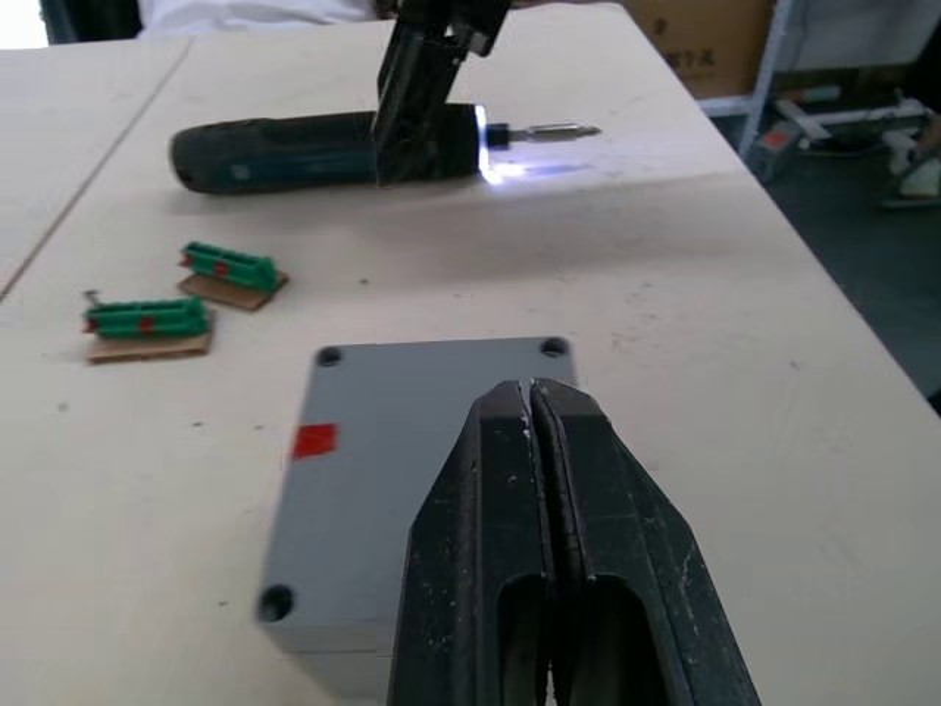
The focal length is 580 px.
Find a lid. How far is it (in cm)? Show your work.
Pixel: (381, 441)
Opposite edges: (279, 646), (461, 340)
Apparent size = √((461 - 279)² + (646 - 340)²) = 356 px
Physical size ≈ 8.6 cm
Depth = focal length · physical size / apparent size = 580 · 8.6 / 356 = 14.0 cm
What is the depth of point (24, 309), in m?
0.272
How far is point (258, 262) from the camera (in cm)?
26.2
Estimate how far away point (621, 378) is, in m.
0.224
